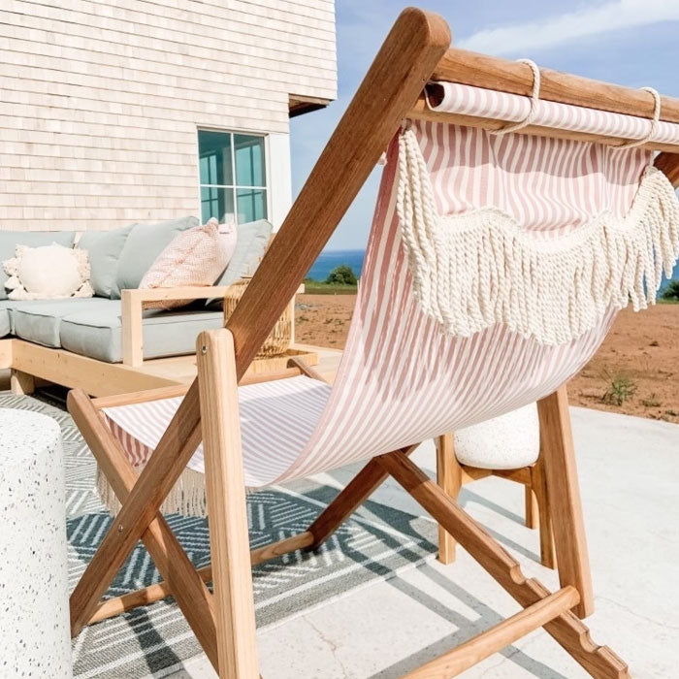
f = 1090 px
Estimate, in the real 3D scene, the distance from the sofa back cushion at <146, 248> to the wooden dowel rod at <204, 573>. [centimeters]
219.8
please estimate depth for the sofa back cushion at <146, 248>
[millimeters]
4297
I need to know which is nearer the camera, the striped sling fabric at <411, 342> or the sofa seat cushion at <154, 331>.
striped sling fabric
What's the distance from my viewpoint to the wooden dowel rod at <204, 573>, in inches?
91.6
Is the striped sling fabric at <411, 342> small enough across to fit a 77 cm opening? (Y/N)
Y.
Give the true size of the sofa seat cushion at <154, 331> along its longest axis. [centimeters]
55.3
